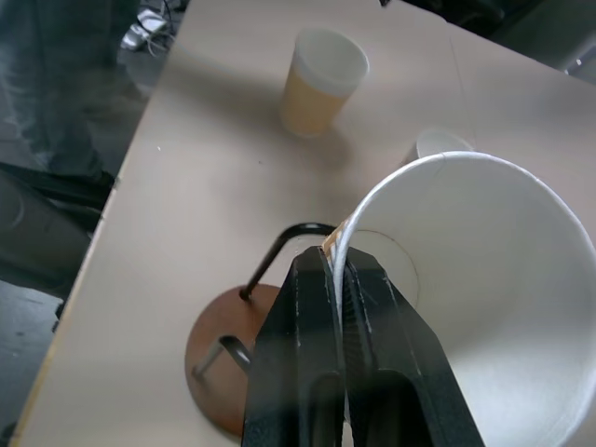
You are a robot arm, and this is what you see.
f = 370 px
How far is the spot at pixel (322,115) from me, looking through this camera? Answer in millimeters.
356 millimeters
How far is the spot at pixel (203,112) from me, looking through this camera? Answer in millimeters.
361 millimeters
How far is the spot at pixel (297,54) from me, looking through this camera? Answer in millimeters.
315 millimeters
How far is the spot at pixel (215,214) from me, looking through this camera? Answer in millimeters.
313 millimeters
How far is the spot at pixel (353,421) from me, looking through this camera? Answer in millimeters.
64 millimeters
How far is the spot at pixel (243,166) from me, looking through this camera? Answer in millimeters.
346 millimeters
